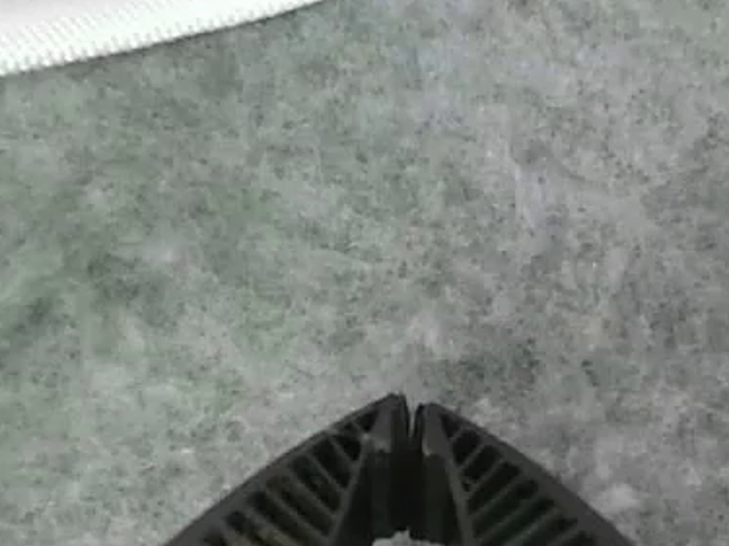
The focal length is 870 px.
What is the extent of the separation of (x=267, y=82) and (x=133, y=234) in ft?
0.104

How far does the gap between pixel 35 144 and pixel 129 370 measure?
1.52 inches

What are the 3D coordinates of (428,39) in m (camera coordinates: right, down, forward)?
(0.010, -0.038, 0.141)

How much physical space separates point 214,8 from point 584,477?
0.301 ft

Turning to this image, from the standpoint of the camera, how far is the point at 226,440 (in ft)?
0.451

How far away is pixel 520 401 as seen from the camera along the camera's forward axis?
0.134 meters

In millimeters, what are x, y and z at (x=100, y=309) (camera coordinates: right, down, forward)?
(-40, 6, 142)

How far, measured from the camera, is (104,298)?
14.2 cm

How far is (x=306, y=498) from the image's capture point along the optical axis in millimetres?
107

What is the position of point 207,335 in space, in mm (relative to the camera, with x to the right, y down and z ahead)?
(-24, 10, 140)

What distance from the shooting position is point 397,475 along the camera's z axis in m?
0.119

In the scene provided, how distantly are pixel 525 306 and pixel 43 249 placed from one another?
0.075m

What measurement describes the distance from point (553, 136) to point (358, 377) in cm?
4.9

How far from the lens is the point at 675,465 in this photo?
0.131 metres

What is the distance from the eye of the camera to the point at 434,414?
124 mm

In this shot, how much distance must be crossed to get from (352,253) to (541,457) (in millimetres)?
43

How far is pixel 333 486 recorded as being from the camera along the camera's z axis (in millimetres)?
110

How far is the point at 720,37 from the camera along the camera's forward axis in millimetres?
137
